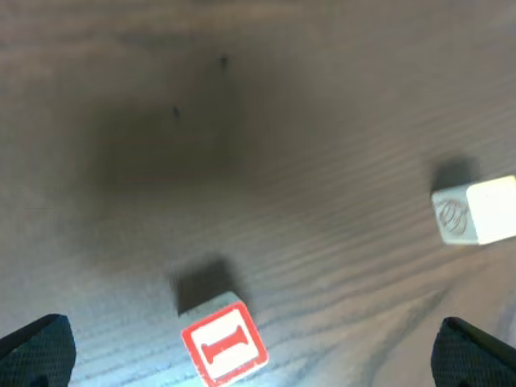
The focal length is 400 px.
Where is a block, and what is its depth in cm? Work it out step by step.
Pixel: (480, 208)
Endpoints: (474, 184), (486, 243)
Size in the image = sqrt((486 - 474)^2 + (243 - 184)^2) = 60 px
True size: about 3.0 cm
Depth = focal length * true size / size in the image = 400 * 3.0 / 60 = 20.0 cm
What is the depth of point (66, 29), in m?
0.193
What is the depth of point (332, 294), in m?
0.208
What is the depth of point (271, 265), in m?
0.203
